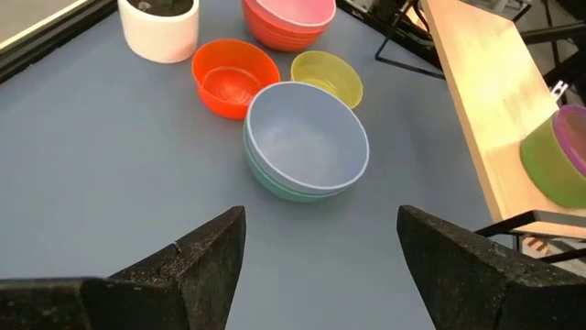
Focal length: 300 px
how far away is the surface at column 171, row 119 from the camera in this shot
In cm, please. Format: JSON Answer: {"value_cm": 39.5}
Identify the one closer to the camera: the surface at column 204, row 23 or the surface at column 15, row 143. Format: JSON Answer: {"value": "surface at column 15, row 143"}
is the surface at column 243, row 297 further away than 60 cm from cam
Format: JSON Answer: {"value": false}
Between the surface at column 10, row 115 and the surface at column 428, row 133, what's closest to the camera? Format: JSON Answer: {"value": "surface at column 10, row 115"}
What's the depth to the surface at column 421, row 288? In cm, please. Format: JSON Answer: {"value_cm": 9.0}
